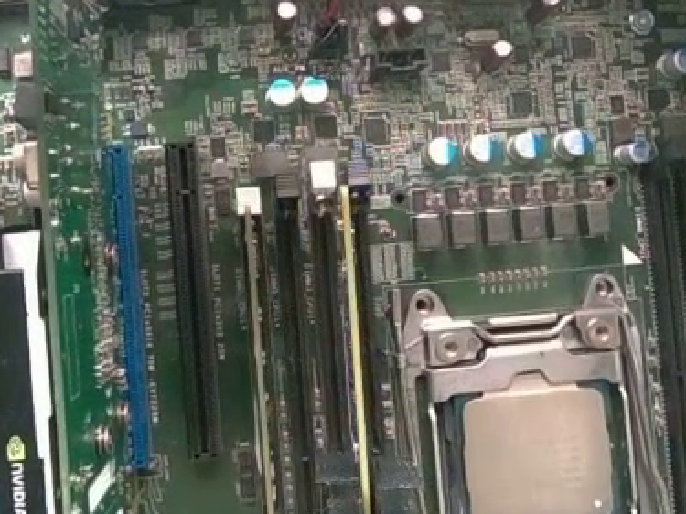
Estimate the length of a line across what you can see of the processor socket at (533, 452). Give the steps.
Real size ≈ 4.4 cm
Edges: (463, 459), (611, 446)
Apparent size = sqrt((611 - 463)^2 + (459 - 446)^2) = 149 px
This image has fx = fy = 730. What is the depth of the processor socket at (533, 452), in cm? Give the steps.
Distance = focal length * real size / apparent size = 730 * 4.4 / 149 = 21.6 cm
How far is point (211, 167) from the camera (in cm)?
21.5
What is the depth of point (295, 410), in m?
0.211
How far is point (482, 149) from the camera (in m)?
0.214
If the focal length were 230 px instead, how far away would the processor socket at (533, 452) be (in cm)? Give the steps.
Distance = focal length * real size / apparent size = 230 * 4.4 / 149 = 6.8 cm
